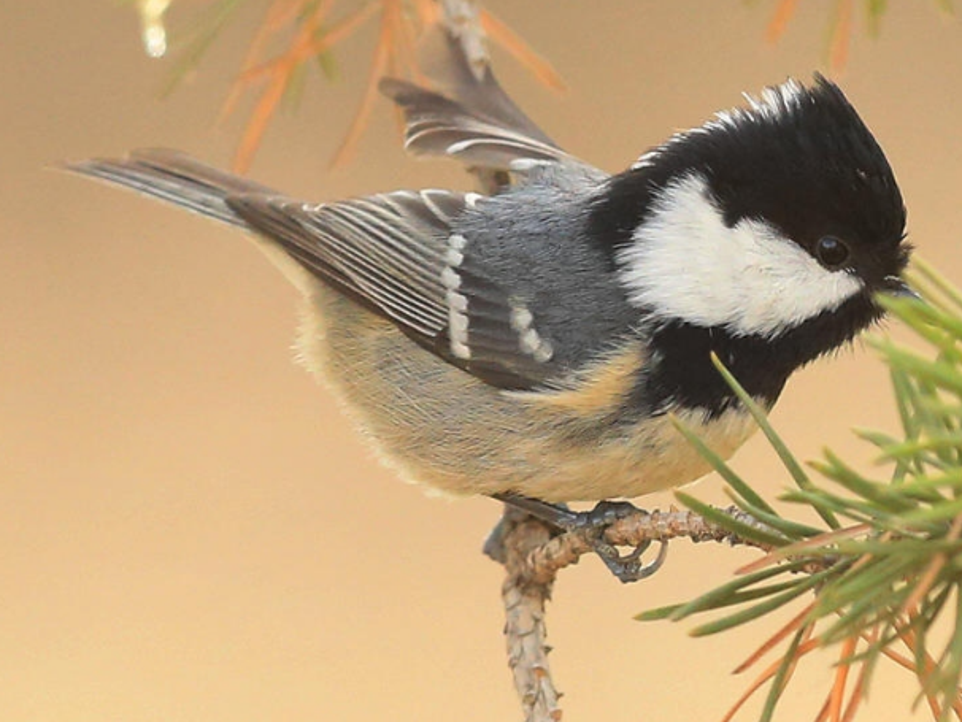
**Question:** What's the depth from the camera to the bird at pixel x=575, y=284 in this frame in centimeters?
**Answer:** 29.0 centimetres

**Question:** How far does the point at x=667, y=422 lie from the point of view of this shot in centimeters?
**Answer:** 27.6 centimetres

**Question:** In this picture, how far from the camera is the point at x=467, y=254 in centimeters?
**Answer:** 30.0 centimetres

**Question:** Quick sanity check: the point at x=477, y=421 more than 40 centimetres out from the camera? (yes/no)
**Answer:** no

